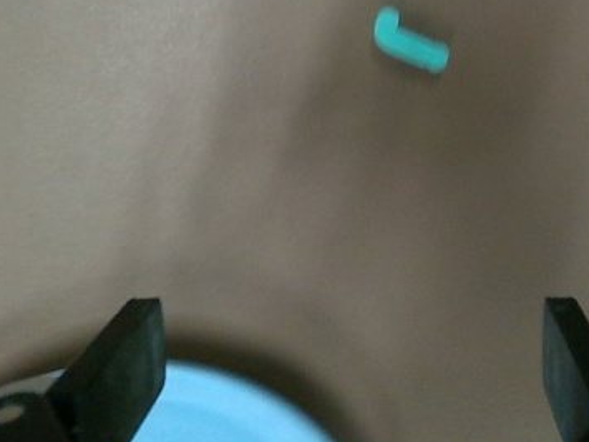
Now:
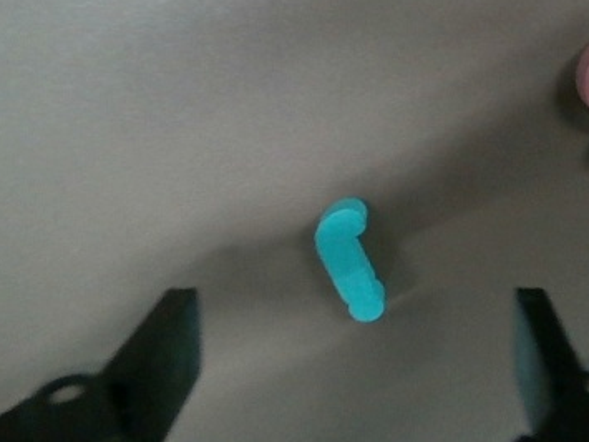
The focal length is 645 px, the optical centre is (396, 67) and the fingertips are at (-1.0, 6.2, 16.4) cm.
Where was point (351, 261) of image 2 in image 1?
[408, 42]
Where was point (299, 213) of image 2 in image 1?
[360, 41]
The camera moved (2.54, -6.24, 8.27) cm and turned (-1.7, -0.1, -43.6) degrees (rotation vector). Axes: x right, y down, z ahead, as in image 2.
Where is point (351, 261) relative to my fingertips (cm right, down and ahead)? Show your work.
Match in image 1: (408, 42)
Lens distortion: small
Corrected for the turn = (408, 42) rotated by (1.7, 0.1, 43.6) degrees = (430, 40)
Parallax in y = 40 - 261 = -221 px
Pixels from centre = 40 - 67 = -27 px
Depth = (focal length × move down - pixels from centre × move ahead) / parallax = (645 × (-6.24) - (-27) × 8.27) / (-221) = (-4024.8 - (-223.29)) / (-221) = -3801.51 / (-221) = 17.2 cm
Right of the camera = (x - centre x) × depth / focal length = (351 - 396) × 17.2 / 645 = -1.2 cm
Down from the camera = (y - centre y) × depth / focal length = (261 - 67) × 17.2 / 645 = 5.2 cm
Offset = (right, down, depth) - fingertips = (-1.2, 5.2, 17.2) - (-1.0, 6.2, 16.4) = (-0.2, -1.0, 0.8) cm
If I closed now, would that point be between the fingertips? maybe
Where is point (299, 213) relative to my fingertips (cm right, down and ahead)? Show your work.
Match in image 1: (360, 41)
Lens distortion: small
Corrected for the turn = (360, 41) rotated by (1.7, 0.1, 43.6) degrees = (396, 6)
Parallax in y = 6 - 213 = -207 px
Pixels from centre = 6 - 67 = -61 px
Depth = (focal length × move down - pixels from centre × move ahead) / parallax = (645 × (-6.24) - (-61) × 8.27) / (-207) = (-4024.8 - (-504.47)) / (-207) = -3520.33 / (-207) = 17.0 cm
Right of the camera = (x - centre x) × depth / focal length = (299 - 396) × 17.0 / 645 = -2.6 cm
Down from the camera = (y - centre y) × depth / focal length = (213 - 67) × 17.0 / 645 = 3.8 cm
Offset = (right, down, depth) - fingertips = (-2.6, 3.8, 17.0) - (-1.0, 6.2, 16.4) = (-1.6, -2.4, 0.6) cm
If I closed now, would that point be between the fingertips? no
